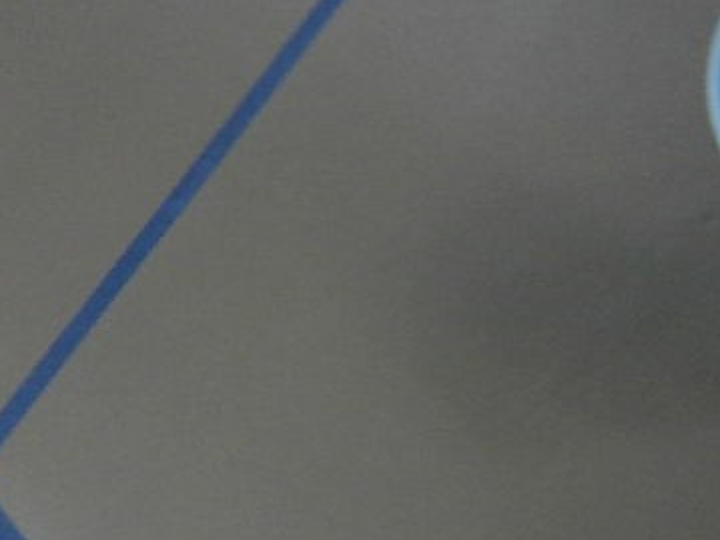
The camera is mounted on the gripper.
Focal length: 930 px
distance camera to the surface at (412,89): 305 millimeters
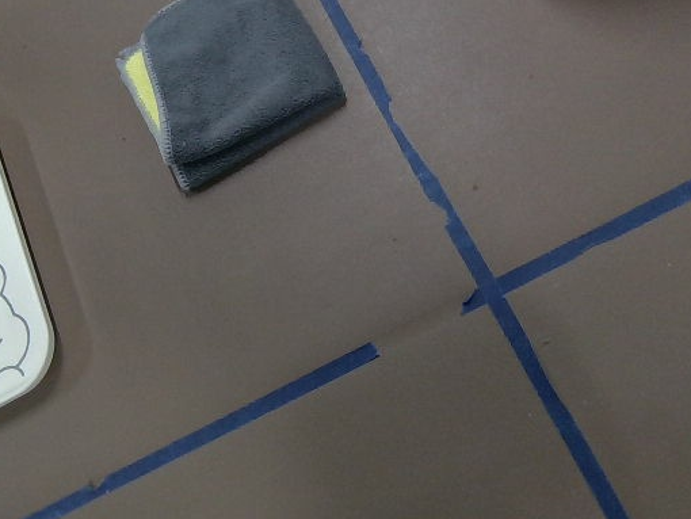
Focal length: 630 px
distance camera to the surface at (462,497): 332 millimeters
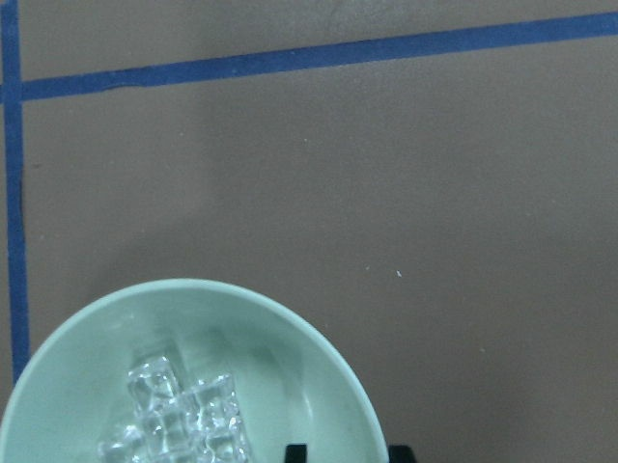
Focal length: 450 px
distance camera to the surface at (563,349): 190 millimeters
